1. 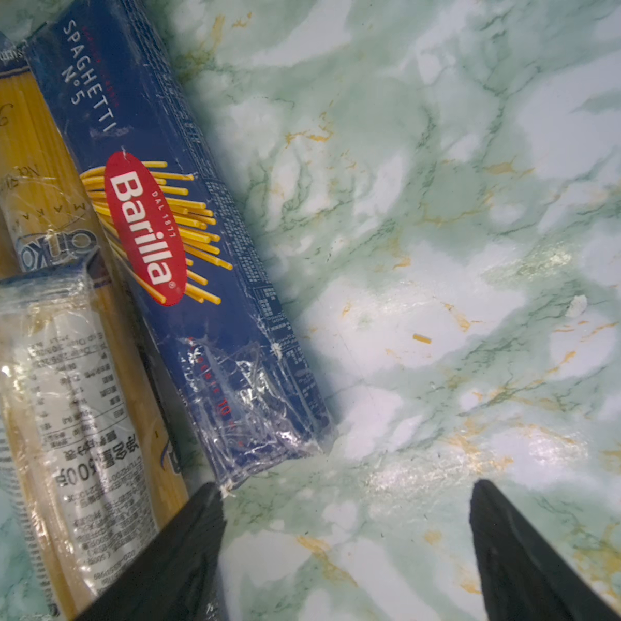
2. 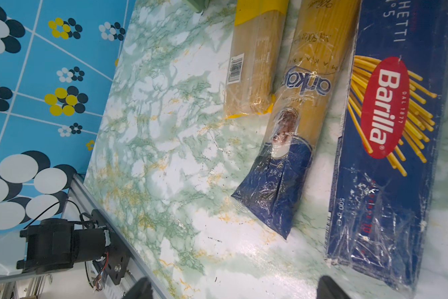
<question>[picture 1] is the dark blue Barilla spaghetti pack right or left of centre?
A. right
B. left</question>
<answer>B. left</answer>
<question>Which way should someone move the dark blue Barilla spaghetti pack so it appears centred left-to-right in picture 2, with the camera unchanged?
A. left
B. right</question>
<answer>A. left</answer>
